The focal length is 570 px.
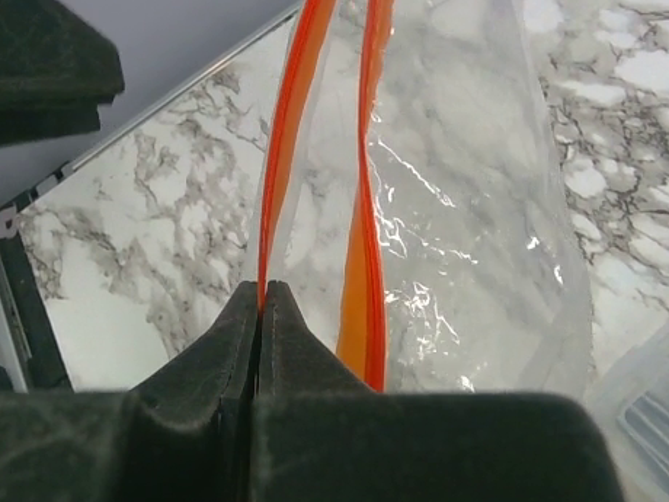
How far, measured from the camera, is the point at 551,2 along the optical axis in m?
0.441

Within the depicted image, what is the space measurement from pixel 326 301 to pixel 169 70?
305 millimetres

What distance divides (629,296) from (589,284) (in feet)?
0.067

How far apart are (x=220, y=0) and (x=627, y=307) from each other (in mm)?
422

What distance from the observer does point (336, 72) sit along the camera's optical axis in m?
0.465

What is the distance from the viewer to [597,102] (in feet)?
1.285

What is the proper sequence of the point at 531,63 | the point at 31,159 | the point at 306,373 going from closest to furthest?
1. the point at 306,373
2. the point at 531,63
3. the point at 31,159

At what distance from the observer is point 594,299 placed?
33.6 centimetres

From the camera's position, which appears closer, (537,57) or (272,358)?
(272,358)

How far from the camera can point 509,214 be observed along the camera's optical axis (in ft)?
1.228

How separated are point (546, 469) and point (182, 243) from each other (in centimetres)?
41.4

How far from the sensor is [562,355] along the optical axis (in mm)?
331

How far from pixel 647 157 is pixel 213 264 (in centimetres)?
29.4

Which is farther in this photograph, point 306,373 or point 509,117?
point 509,117

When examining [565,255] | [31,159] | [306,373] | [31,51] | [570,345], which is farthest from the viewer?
[31,159]

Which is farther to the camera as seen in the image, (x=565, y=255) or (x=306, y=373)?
(x=565, y=255)

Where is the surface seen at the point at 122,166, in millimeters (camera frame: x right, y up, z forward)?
(-184, 73, 481)

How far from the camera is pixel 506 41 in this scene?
0.434 meters

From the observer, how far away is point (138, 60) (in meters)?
0.509

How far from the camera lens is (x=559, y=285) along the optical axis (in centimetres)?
34.9

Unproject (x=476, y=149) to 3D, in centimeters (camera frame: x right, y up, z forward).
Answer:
(9.7, 7.1, 40.0)

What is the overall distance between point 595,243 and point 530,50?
0.536 feet

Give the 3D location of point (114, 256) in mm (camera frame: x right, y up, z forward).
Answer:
(-174, -5, 439)
